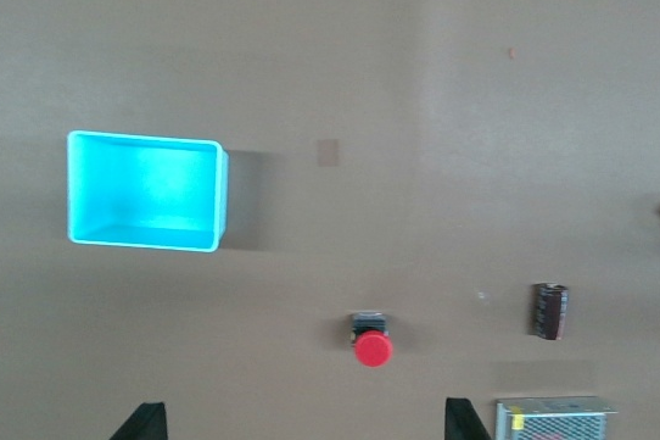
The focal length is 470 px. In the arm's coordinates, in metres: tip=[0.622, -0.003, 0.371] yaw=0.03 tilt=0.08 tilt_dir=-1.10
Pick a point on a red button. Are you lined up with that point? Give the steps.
Red button: pixel (372, 346)
Spot straight below the gripper: (319, 235)
Offset right in the image ~ 0.054 m
Offset up in the image ~ -0.109 m
Image right, in the arm's axes = (cos(yaw), sin(yaw)) = (cos(0.03), sin(0.03)) = (1.000, 0.030)
Image up, in the arm's axes = (-sin(yaw), cos(yaw)) = (-0.030, 1.000)
Move = offset right * image right + offset up * image up = 0.054 * (1.000, 0.030) + (-0.109) * (-0.030, 1.000) = (0.057, -0.107) m
Target = tip + move = (0.622, -0.003) + (0.057, -0.107) = (0.679, -0.110) m
Length of the move = sqrt(0.057**2 + (-0.107)**2) = 0.121 m
Lined up (within 0.02 m)? 0.121 >= 0.02, so no
